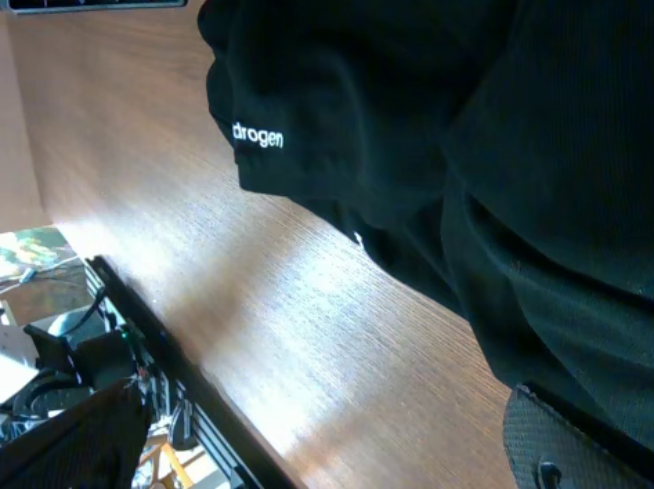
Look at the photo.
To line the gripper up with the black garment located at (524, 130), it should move 6.4 cm to the right and 4.3 cm up.
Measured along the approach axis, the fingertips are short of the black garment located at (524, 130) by 7.3 cm.
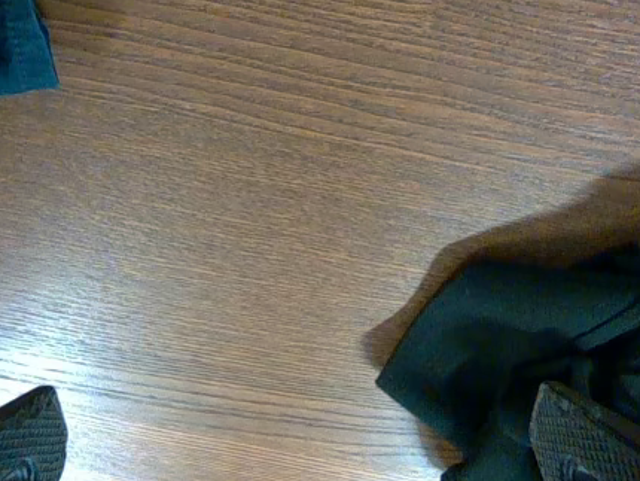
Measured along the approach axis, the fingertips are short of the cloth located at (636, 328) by 9.7 cm.
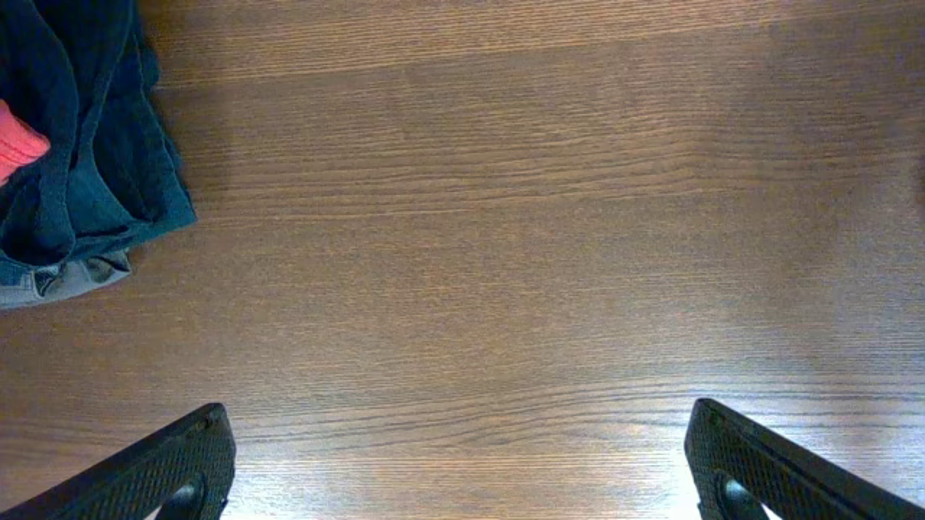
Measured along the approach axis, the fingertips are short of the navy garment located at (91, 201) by 20.1 cm.
